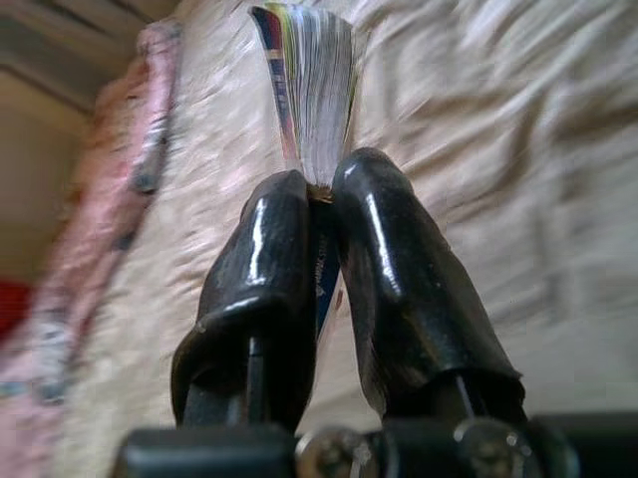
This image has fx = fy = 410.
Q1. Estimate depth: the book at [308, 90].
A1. 10.9 cm

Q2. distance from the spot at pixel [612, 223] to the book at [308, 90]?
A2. 20.9 cm

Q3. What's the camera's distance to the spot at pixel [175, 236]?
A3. 70.3 cm

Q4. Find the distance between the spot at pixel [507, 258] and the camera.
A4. 25.9 cm

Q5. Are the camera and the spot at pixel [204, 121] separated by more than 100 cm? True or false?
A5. false

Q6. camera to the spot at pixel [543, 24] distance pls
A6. 31.1 cm

